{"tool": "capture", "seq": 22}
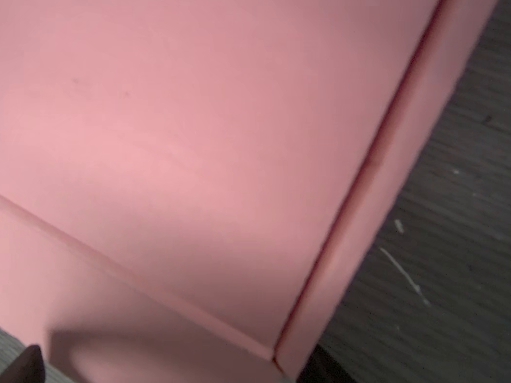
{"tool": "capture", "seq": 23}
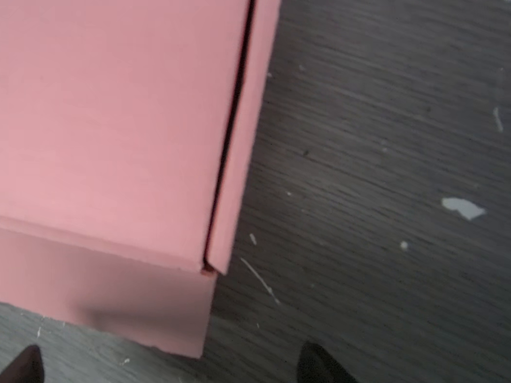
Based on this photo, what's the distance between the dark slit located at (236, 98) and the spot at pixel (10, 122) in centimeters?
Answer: approximately 6.5 centimeters
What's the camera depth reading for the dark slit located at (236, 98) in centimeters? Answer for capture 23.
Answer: approximately 8.6 centimeters
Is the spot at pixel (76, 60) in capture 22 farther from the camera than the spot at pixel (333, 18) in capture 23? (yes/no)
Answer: no
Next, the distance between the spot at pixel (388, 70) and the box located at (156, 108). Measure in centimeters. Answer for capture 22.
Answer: approximately 4.7 centimeters
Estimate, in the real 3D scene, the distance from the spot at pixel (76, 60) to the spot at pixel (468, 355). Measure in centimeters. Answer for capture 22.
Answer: approximately 13.6 centimeters
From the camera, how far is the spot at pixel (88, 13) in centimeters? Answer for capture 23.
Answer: approximately 8.0 centimeters
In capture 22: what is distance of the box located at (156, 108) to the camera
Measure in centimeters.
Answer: approximately 7.0 centimeters
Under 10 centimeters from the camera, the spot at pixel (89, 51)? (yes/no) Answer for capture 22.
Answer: yes
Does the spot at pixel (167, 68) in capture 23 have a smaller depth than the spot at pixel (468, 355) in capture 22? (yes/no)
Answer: yes
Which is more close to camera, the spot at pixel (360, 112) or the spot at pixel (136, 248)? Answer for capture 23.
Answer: the spot at pixel (136, 248)
